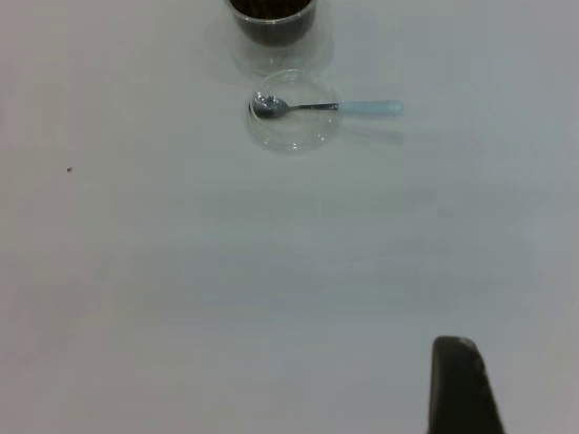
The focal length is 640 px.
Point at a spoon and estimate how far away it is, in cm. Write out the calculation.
Location: (267, 106)
Edges: (252, 104), (401, 114)
Size in the image = √((401 - 252)² + (114 - 104)²) = 149 px
True size ≈ 13.8 cm
Depth = focal length × true size / size in the image = 640 × 13.8 / 149 = 59.3 cm
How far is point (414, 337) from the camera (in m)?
0.48
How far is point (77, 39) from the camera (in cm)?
65.1
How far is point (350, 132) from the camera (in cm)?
57.8
